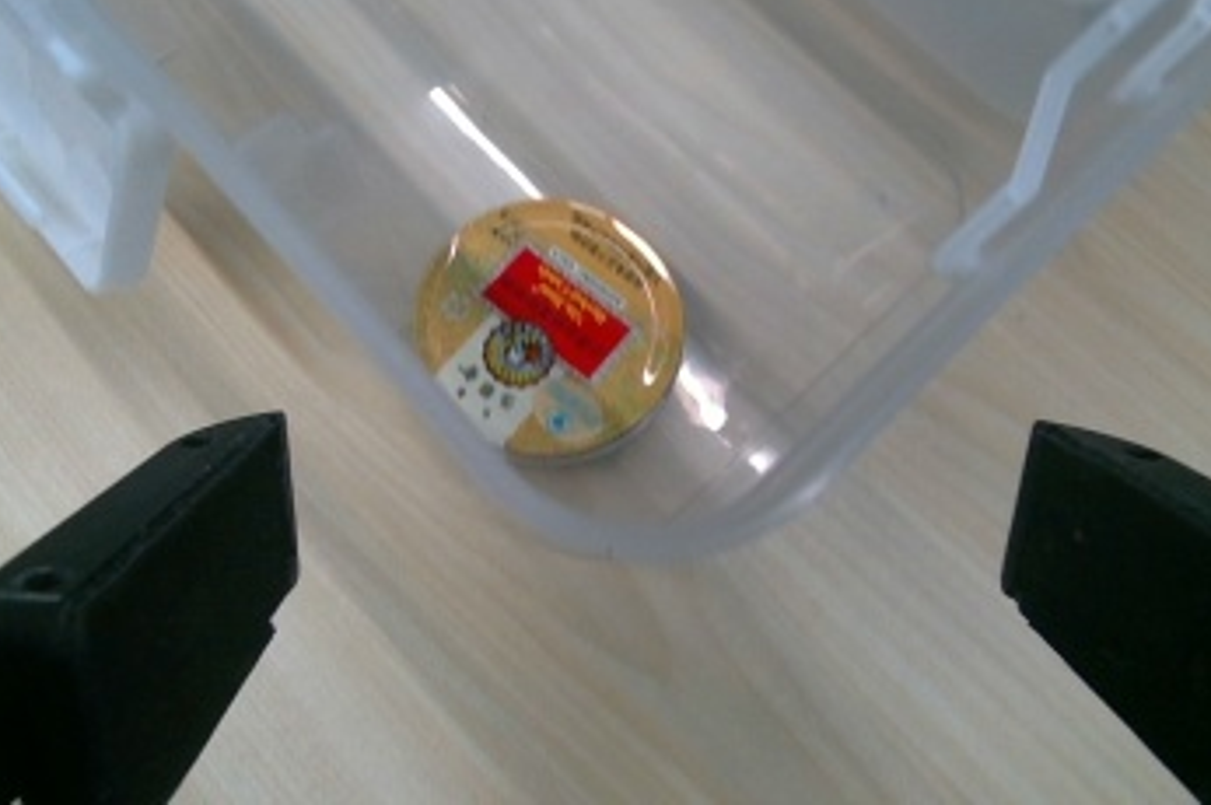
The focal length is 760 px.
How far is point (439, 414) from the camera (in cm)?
21.4
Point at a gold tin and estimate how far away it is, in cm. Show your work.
Position in the image: (547, 327)
Edges: (459, 233), (644, 419)
Span in pixels = sqrt((644 - 459)**2 + (419 - 233)**2) = 262 px
Actual span ~ 7.3 cm
Depth = focal length * actual span / span in pixels = 760 * 7.3 / 262 = 21.2 cm
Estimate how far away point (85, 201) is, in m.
0.163
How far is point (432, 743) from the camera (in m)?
0.192
